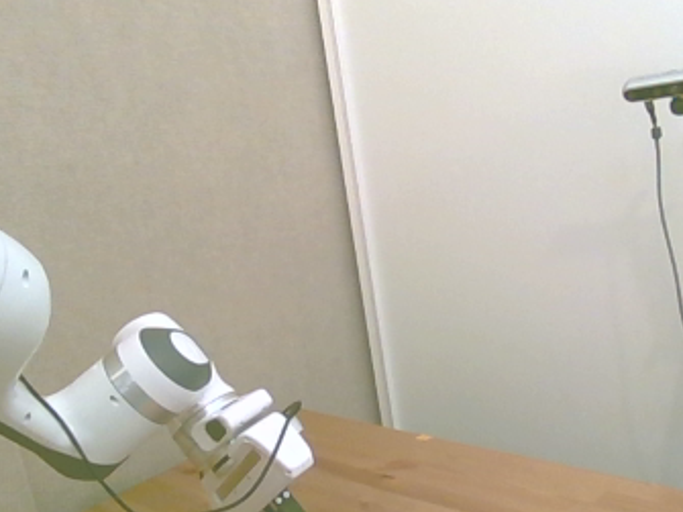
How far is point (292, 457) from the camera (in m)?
0.839
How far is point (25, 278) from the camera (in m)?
0.625
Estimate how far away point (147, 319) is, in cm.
90.8
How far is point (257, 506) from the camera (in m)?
0.907
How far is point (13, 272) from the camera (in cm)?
61.4
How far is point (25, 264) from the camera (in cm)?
63.0
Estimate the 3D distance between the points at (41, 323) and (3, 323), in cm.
3.8
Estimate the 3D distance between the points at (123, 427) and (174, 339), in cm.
10.1
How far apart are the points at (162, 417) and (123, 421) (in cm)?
3.7
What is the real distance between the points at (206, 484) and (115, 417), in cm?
18.9
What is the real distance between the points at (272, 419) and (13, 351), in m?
0.287
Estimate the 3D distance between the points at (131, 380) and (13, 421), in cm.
11.4
